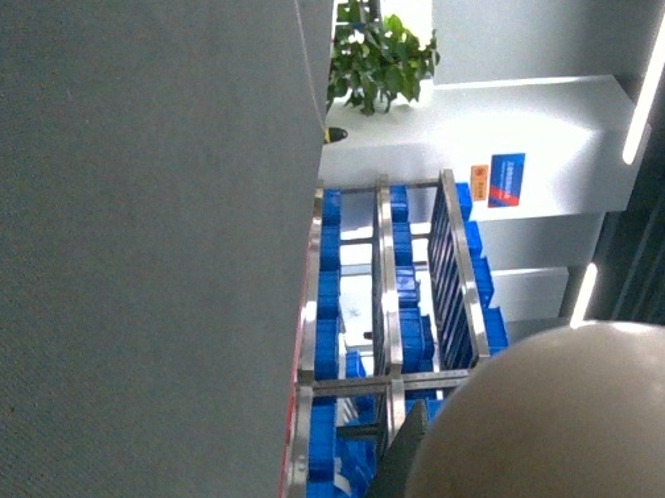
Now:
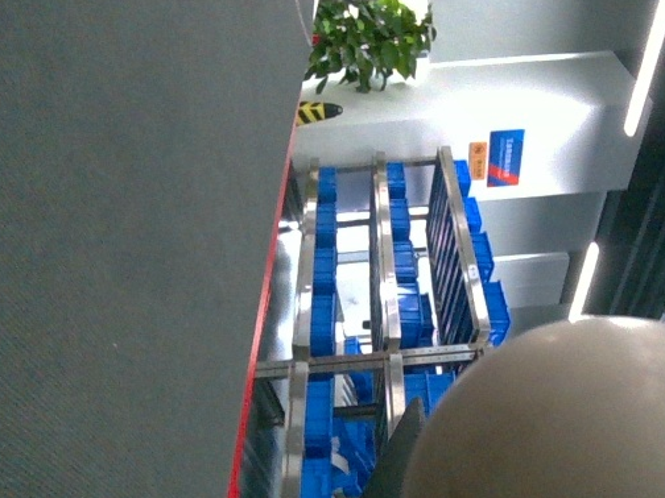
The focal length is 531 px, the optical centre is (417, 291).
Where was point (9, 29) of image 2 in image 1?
[138, 339]
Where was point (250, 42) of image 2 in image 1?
[278, 176]
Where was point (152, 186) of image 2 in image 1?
[216, 381]
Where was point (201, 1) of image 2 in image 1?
[244, 177]
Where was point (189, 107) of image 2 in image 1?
[237, 284]
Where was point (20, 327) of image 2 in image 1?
out of view
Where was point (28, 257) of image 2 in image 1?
out of view
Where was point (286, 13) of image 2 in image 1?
[306, 116]
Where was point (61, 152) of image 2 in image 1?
[166, 409]
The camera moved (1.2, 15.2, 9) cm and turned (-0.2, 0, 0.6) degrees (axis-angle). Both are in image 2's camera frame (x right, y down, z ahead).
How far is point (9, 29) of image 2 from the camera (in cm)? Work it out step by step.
In image 1: (138, 339)
Lens distortion: small
Corrected for the turn = (138, 339) rotated by (0.2, 0, -0.6) degrees = (139, 340)
Shift in y = 340 - 29 = 311 px
Pixels from centre = 340 - 291 = 49 px
Depth = (focal length * move down - pixels from centre * move ahead) / shift = (531 * 15.2 - 49 * 9) / 311 = (8071.2 - 441) / 311 = 7630.2 / 311 = 24.5 cm
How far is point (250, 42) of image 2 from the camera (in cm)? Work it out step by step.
In image 1: (278, 176)
Lens distortion: small
Corrected for the turn = (278, 176) rotated by (0.2, 0, -0.6) degrees = (277, 176)
Shift in y = 176 - 42 = 134 px
Pixels from centre = 176 - 291 = -115 px
Depth = (focal length * move down - pixels from centre * move ahead) / shift = (531 * 15.2 - (-115) * 9) / 134 = (8071.2 - (-1035)) / 134 = 9106.2 / 134 = 68.0 cm
